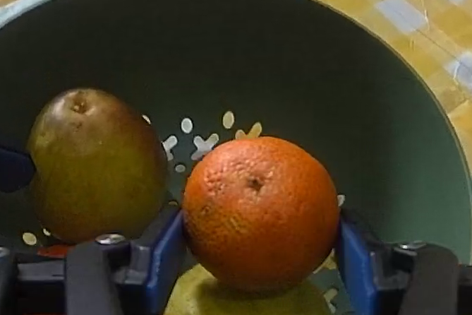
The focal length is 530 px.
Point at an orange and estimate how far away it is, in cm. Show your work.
Position in the image: (260, 200)
Edge pixels: (251, 138), (271, 292)
Size in the image = √((271 − 251)² + (292 − 138)²) = 155 px
Actual size ≈ 4.1 cm
Depth = focal length × actual size ÷ size in the image = 530 × 4.1 ÷ 155 = 14.0 cm
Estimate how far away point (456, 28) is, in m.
0.326
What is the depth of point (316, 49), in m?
0.218
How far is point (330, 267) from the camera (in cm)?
22.1
